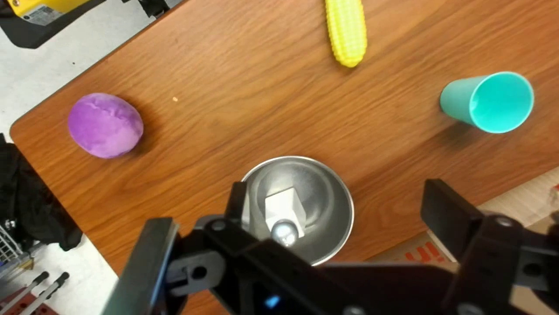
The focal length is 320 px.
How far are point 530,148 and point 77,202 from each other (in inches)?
19.63

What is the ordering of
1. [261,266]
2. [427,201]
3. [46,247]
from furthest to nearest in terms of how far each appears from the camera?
[46,247] → [427,201] → [261,266]

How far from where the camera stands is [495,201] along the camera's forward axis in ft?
1.145

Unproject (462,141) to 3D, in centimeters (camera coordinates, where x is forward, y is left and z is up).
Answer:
(33.4, -19.0, 1.8)

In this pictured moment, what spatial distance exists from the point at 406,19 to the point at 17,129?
42.8 cm

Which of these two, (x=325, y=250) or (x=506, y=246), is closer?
(x=506, y=246)

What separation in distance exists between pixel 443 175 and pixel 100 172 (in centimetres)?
37.9

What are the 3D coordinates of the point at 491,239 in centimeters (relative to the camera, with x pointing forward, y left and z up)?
(10.1, -6.6, -2.5)

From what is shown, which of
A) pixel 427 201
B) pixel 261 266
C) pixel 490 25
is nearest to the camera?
pixel 261 266

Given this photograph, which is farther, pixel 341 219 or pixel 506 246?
pixel 341 219

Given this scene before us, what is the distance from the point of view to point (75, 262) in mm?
1153

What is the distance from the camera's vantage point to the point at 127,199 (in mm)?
368

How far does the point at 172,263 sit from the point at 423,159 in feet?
0.997

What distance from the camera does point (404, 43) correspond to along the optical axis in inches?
12.39

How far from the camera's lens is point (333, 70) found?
32.4cm

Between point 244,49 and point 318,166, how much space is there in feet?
0.455

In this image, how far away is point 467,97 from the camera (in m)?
0.271

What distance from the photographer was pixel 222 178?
35.7cm

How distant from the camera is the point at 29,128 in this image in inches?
13.96

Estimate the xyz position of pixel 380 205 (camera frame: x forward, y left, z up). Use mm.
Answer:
(355, -110, -51)

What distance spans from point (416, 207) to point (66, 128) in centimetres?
39.4

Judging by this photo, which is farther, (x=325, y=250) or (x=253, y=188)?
(x=253, y=188)

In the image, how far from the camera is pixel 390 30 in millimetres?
312
